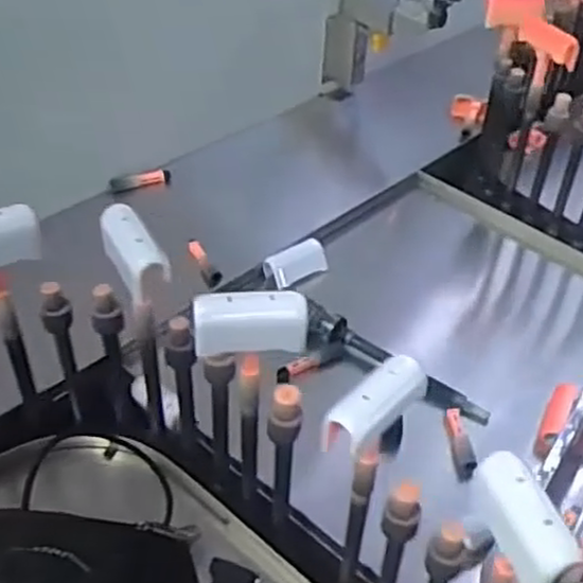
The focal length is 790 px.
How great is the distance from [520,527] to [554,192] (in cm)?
72.9

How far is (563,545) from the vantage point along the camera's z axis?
40.3cm

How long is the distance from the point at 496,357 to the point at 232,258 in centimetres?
48.6

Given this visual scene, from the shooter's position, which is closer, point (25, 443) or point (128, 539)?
point (128, 539)

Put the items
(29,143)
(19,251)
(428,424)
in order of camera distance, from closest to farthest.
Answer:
1. (19,251)
2. (428,424)
3. (29,143)

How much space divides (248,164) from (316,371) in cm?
56.9

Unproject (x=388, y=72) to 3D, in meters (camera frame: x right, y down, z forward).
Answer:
(0.174, -0.386, 1.406)

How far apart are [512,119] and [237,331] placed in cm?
69.8

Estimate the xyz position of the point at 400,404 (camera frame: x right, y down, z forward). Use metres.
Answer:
(0.068, 0.071, 0.486)

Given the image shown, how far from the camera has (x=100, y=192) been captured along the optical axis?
1.107 metres

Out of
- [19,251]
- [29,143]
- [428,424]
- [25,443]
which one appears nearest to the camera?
[19,251]

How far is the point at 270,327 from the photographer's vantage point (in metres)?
0.552

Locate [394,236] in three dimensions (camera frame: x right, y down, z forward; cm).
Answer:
(20.0, -10.3, 150.6)

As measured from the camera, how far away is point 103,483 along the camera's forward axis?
31.07 inches

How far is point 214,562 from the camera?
657mm

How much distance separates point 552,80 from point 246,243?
61.7cm

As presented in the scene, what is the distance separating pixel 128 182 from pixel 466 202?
490 mm

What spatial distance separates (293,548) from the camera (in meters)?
0.684

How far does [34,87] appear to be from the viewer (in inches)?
39.97

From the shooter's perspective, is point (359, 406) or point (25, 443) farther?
point (25, 443)

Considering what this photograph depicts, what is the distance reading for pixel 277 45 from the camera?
4.805ft

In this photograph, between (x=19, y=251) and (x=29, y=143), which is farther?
(x=29, y=143)

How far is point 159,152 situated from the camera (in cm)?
122.8
